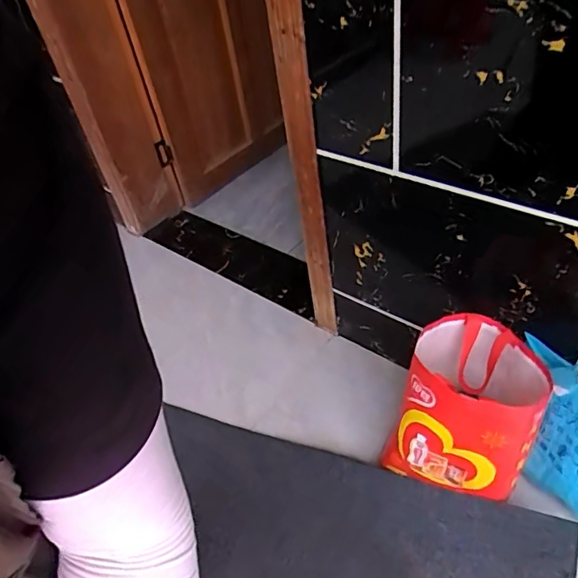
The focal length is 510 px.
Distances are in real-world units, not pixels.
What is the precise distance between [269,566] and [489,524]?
43.8 cm

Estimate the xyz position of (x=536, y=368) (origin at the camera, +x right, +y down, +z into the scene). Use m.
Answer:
(0.450, 0.145, 0.935)

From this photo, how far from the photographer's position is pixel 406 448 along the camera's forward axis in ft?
3.330

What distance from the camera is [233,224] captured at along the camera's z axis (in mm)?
1888

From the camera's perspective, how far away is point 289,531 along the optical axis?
3.544ft

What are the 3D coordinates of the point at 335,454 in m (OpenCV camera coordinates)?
(0.106, 0.380, 1.180)

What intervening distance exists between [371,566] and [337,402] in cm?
38.2

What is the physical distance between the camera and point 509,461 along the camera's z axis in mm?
922

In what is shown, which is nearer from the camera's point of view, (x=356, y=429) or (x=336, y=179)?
(x=336, y=179)

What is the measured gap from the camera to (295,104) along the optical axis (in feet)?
3.299

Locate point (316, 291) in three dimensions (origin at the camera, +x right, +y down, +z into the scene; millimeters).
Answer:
(74, 6, 1380)

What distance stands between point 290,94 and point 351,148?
6.36 inches

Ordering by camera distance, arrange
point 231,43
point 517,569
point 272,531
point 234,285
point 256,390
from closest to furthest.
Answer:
point 517,569 → point 272,531 → point 256,390 → point 234,285 → point 231,43

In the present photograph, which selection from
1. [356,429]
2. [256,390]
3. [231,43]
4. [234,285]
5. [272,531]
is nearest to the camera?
[272,531]

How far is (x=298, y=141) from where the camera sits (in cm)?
106.3

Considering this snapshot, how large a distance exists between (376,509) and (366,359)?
1.390ft

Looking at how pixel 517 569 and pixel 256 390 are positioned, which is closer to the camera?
pixel 517 569

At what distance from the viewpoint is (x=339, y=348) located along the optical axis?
1.422m

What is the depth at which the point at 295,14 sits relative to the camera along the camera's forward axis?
872 mm

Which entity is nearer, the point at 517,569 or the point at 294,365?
the point at 517,569

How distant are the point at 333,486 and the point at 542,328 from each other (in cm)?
54.4

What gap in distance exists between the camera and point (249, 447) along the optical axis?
124.2cm

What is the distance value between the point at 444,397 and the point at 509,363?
0.583 ft
